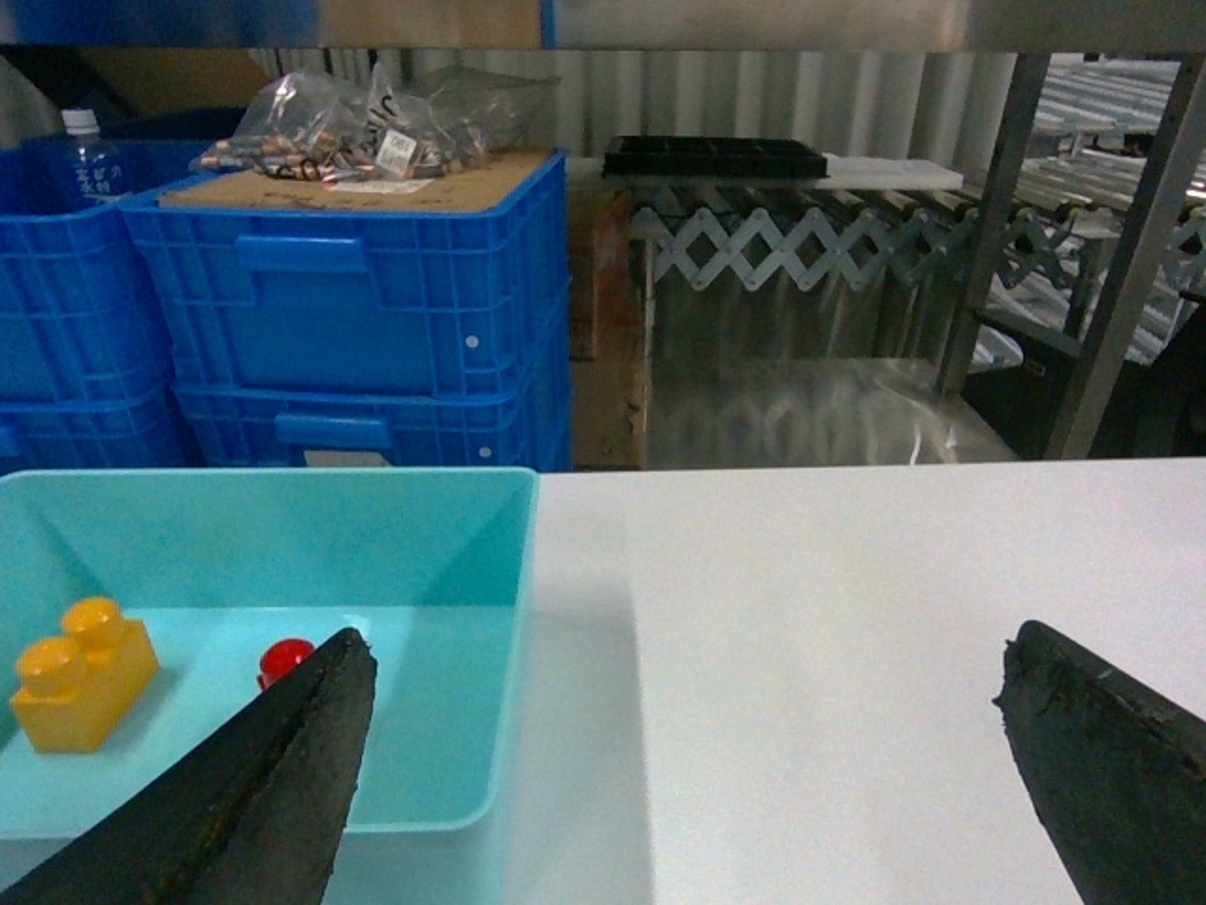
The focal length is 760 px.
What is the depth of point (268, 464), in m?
0.72
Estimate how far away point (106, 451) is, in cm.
67.7
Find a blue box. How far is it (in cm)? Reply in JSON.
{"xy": [283, 300], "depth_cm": 63.9}
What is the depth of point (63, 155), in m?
0.93
